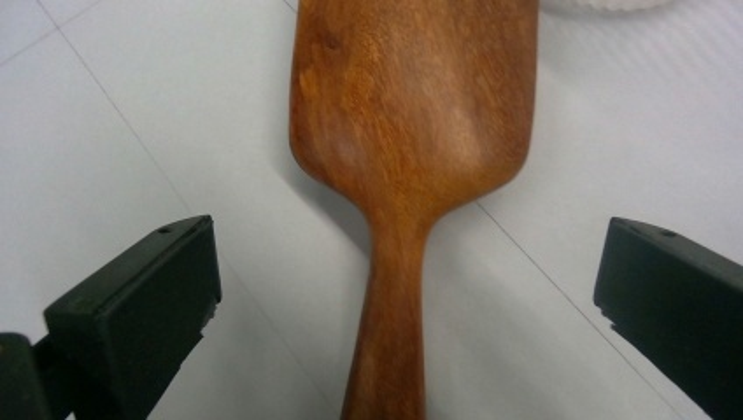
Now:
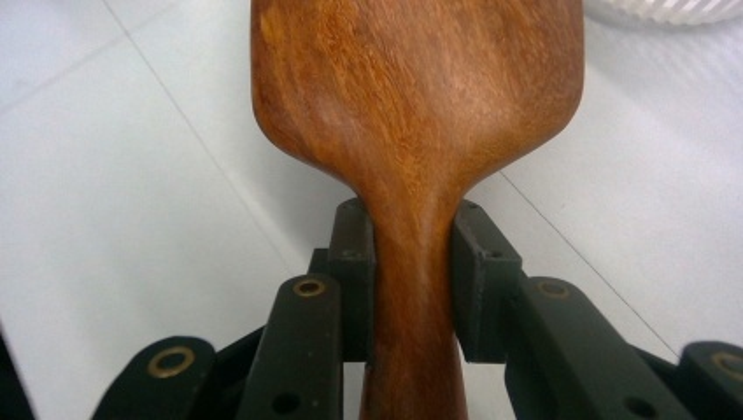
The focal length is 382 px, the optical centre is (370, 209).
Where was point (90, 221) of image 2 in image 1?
[25, 225]
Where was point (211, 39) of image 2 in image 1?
[147, 33]
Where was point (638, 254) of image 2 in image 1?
[571, 241]
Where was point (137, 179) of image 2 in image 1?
[74, 181]
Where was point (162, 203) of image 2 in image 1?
[100, 205]
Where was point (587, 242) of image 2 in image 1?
[523, 231]
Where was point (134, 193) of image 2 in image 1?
[71, 195]
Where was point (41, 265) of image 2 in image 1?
out of view
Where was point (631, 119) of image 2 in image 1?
[568, 107]
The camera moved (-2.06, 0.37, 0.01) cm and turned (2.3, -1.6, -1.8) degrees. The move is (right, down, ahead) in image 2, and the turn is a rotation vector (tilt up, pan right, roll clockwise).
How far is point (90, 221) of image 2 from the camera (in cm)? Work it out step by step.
Match in image 1: (25, 225)
Lens distortion: small
Corrected for the turn = (25, 225) rotated by (-2.3, 1.6, 1.8) degrees = (43, 229)
Parallax in x = 43 - 90 = -47 px
Pixels from centre = 43 - 370 = -327 px
Depth = (focal length * move right - pixels from centre * move ahead) / parallax = (382 * (-2.06) - (-327) * 0.01) / (-47) = (-786.92 - (-3.27)) / (-47) = -783.65 / (-47) = 16.7 cm
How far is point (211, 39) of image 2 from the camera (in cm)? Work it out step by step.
Match in image 1: (147, 33)
Lens distortion: small
Corrected for the turn = (147, 33) rotated by (-2.3, 1.6, 1.8) degrees = (170, 47)
Parallax in x = 170 - 211 = -41 px
Pixels from centre = 170 - 370 = -200 px
Depth = (focal length * move right - pixels from centre * move ahead) / parallax = (382 * (-2.06) - (-200) * 0.01) / (-41) = (-786.92 - (-2)) / (-41) = -784.92 / (-41) = 19.1 cm
